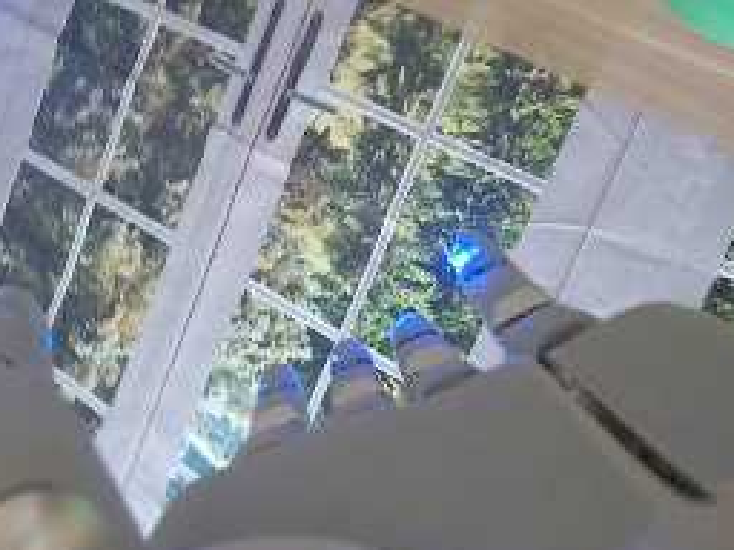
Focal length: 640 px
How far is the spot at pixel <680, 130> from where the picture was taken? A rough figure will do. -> About 54 cm.
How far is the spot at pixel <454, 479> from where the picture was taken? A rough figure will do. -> About 6 cm.
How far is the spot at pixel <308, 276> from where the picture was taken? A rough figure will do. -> About 63 cm.
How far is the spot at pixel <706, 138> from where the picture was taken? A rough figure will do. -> About 52 cm.
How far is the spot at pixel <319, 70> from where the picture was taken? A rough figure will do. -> About 62 cm.
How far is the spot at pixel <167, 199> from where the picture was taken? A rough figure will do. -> About 68 cm.
